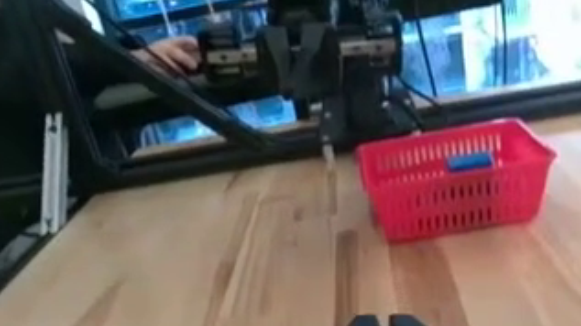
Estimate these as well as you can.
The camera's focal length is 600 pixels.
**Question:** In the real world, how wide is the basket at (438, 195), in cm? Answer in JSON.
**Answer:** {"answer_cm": 14.1}

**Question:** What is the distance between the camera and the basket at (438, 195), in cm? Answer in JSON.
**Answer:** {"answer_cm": 46.9}

